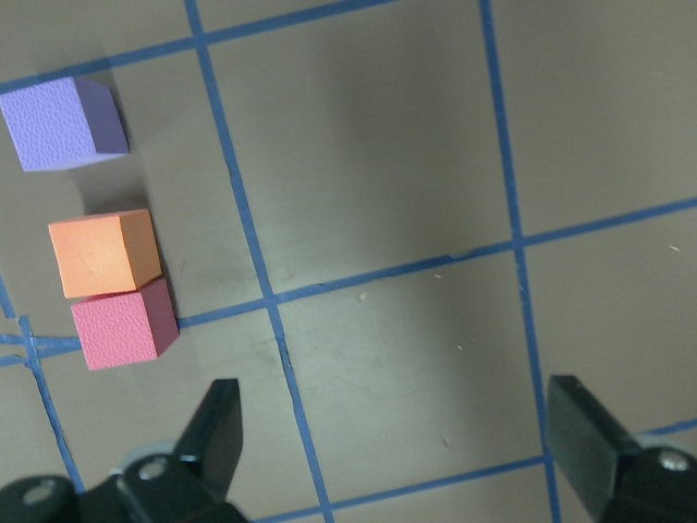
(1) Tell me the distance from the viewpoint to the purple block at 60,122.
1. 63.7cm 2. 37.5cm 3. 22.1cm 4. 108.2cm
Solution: 2
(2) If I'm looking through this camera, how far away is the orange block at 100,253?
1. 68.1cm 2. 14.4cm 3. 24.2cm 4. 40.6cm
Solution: 4
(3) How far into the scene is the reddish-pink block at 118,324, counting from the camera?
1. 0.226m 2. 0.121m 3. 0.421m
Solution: 3
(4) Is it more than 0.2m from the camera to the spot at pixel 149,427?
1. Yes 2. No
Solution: 1
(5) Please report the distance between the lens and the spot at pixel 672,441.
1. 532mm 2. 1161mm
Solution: 1
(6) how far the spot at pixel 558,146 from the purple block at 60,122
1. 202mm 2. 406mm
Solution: 2
